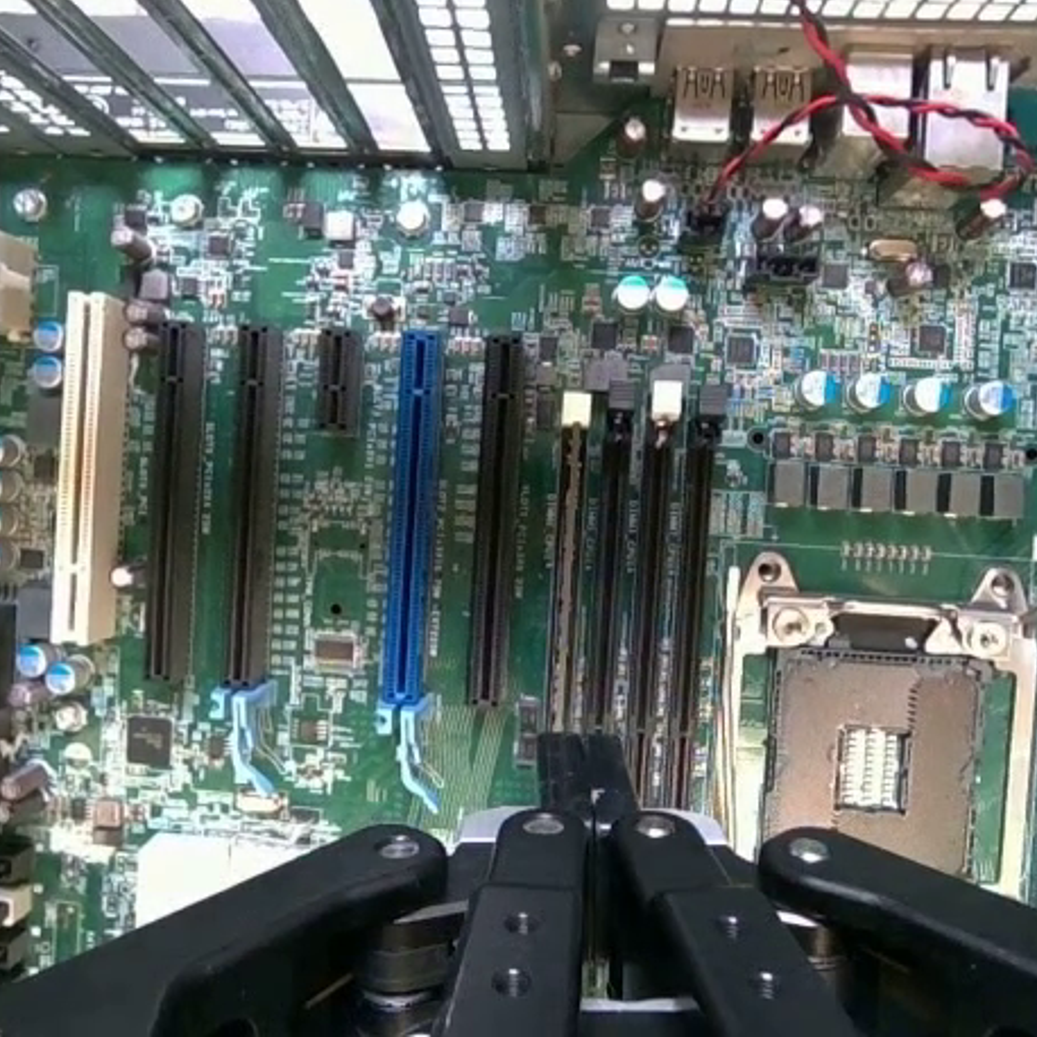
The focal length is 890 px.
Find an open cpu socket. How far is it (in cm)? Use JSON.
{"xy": [886, 746], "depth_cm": 21.7}
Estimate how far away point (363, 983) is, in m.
0.098
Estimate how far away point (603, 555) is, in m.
0.219
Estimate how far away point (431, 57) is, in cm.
16.4
